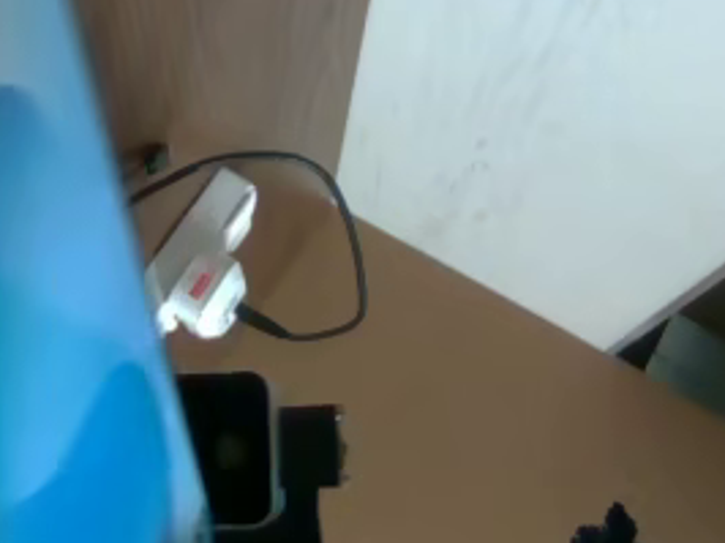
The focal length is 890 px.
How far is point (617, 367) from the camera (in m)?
1.00
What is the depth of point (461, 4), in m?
0.65
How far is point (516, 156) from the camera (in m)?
0.78
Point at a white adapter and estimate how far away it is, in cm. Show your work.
Position in the image: (192, 274)
Endpoints: (189, 332), (206, 186)
Size in the image = √((206 − 189)² + (332 − 186)²) = 147 px
Real size ≈ 9.8 cm
Distance from the camera = focal length × real size / size in the image = 890 × 9.8 / 147 = 59.3 cm
